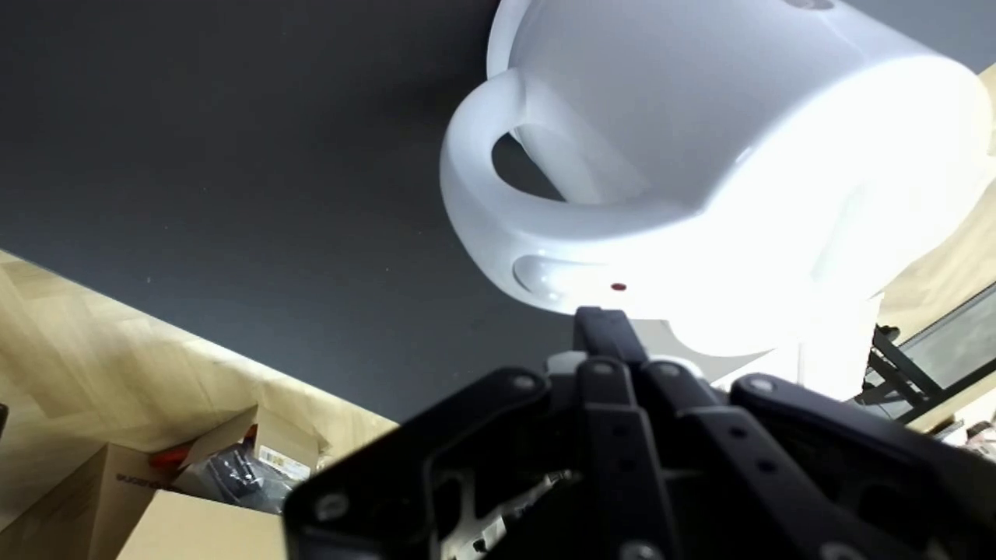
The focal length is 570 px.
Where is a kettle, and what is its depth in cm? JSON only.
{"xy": [623, 101], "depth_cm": 20.2}
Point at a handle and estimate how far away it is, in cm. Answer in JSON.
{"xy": [482, 187], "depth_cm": 19.6}
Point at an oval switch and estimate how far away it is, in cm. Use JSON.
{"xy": [548, 278], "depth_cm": 18.1}
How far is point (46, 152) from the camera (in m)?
0.26
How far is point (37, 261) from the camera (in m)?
0.29
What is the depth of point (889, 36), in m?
0.17
